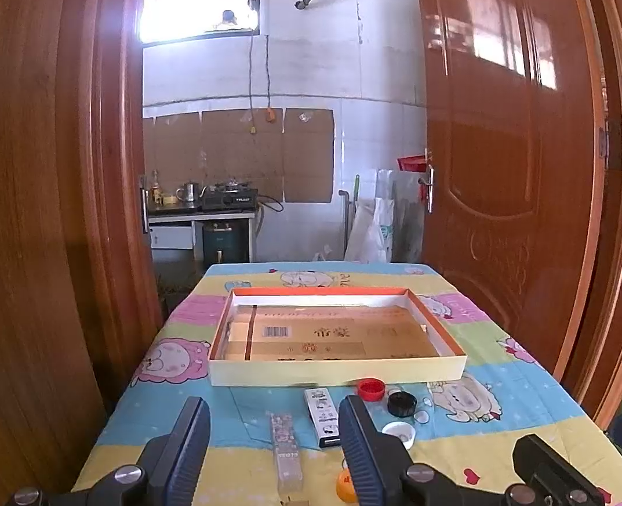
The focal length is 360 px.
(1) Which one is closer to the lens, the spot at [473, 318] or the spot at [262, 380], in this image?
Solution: The spot at [262, 380].
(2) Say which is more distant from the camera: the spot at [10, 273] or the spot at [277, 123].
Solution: The spot at [277, 123].
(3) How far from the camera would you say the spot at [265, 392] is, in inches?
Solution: Roughly 13.9 in.
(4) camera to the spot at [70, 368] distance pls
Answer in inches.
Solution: Roughly 10.5 in.
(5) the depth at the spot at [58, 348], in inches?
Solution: Roughly 9.9 in.
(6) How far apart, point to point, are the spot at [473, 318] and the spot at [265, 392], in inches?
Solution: Roughly 15.5 in.
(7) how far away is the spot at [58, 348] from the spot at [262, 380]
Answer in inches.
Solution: Roughly 8.4 in.
